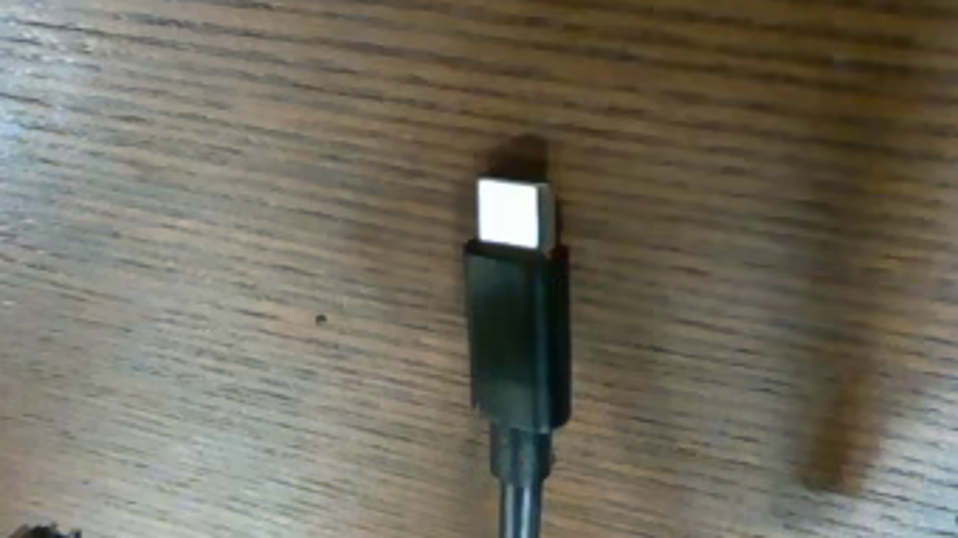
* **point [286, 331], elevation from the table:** 0.0 centimetres.
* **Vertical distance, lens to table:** 7.5 centimetres.
